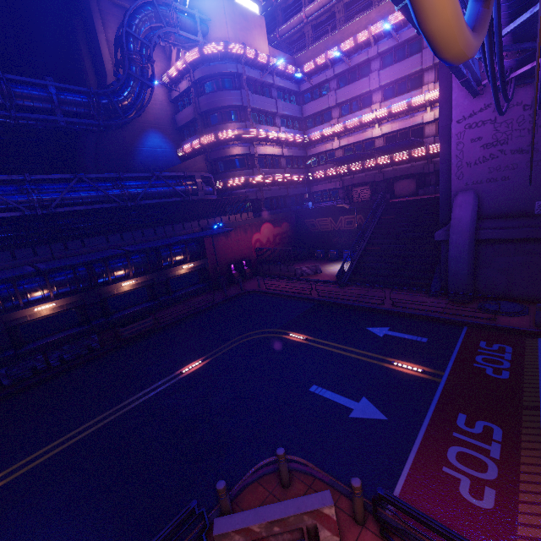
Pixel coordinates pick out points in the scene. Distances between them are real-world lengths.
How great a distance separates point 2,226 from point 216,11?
27306 mm

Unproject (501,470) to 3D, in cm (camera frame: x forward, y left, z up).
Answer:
(670, -573, -495)

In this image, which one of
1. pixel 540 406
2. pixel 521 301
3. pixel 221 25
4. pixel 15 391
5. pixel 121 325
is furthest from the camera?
pixel 221 25

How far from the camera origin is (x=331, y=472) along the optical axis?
23.8 feet

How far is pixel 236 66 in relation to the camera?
27.1m

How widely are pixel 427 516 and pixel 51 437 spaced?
1231cm

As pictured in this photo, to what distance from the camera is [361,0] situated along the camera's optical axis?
34188mm

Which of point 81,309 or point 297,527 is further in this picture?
point 81,309

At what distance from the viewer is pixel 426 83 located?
26.0m

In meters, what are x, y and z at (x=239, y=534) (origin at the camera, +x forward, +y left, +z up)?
(5.38, 0.61, -5.25)

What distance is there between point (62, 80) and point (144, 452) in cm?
4772

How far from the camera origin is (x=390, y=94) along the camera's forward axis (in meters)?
28.5

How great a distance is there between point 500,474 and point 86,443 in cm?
1254

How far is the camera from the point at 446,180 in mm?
18203

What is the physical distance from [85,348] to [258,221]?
19.6 m

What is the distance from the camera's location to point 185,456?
8.45 m

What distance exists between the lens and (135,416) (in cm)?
1056

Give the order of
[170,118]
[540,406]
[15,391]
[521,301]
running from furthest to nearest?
[170,118], [521,301], [15,391], [540,406]

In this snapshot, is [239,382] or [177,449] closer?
[177,449]

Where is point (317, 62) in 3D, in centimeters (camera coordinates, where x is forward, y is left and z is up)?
(3148, -546, 2425)

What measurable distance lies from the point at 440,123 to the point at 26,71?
46751mm

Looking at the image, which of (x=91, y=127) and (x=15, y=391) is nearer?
(x=15, y=391)

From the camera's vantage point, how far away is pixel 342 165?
3297cm
